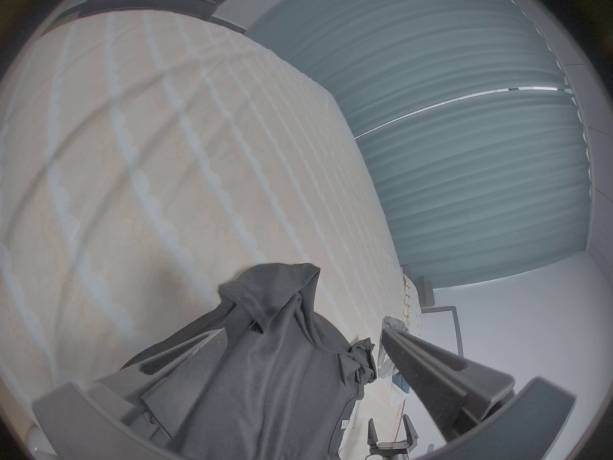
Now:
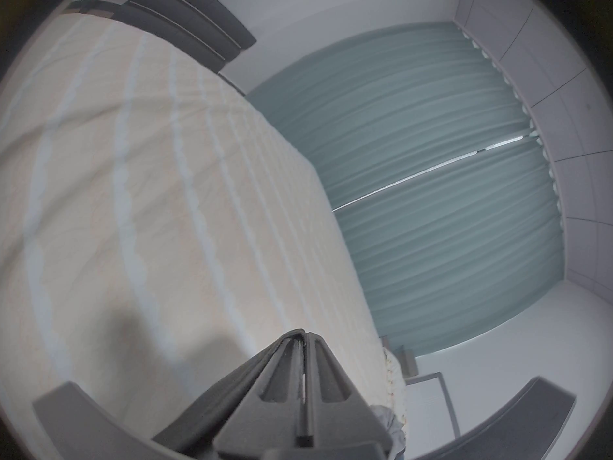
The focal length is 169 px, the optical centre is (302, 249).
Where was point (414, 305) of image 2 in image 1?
[435, 237]
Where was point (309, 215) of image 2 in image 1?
[329, 141]
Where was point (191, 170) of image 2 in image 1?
[231, 112]
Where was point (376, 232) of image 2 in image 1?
[400, 161]
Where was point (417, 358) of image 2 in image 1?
[435, 290]
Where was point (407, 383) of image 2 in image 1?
[423, 311]
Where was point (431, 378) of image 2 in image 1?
[445, 310]
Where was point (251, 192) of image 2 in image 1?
[277, 123]
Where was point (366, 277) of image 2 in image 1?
[390, 206]
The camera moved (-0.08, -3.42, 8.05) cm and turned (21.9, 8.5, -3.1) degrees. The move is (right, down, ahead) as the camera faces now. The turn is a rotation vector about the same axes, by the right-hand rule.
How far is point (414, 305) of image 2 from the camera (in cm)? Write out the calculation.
In image 1: (435, 237)
Lens distortion: too large to triangulate
Estimated depth ≈ 131.0 cm
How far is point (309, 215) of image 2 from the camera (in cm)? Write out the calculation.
In image 1: (329, 141)
Lens distortion: too large to triangulate
Estimated depth ≈ 55.4 cm
